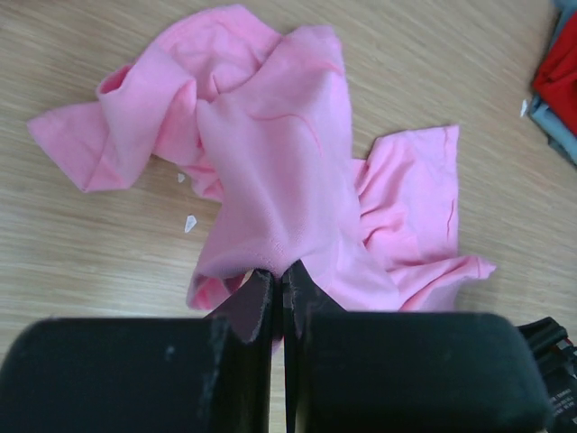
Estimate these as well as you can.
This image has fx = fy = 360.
Range to the spot at pixel 496,141 in centimetres? 51.3 centimetres
The spot at pixel 532,234 is how far from the camera in centimetres? 56.4 centimetres
The spot at pixel 532,234 and the spot at pixel 496,141: distance in centimetres? 17.3 centimetres
